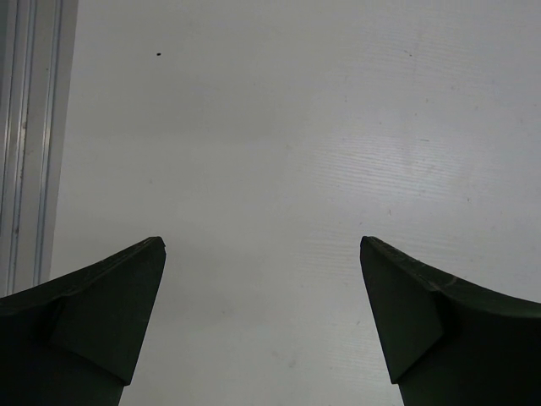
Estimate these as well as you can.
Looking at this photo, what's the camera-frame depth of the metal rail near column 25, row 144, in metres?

0.378

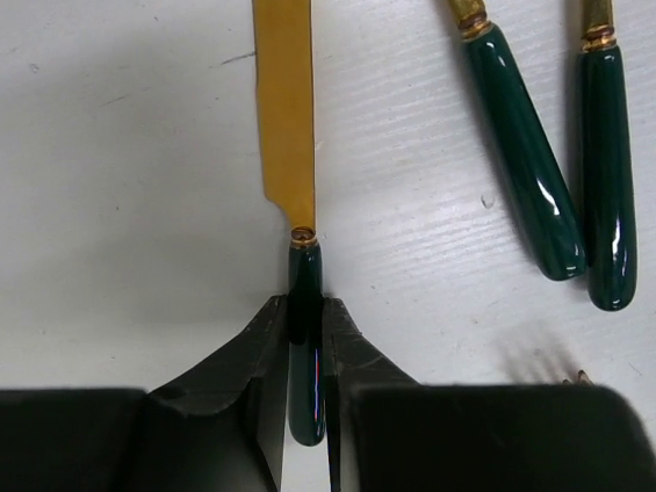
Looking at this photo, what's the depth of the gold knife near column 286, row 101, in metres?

0.120

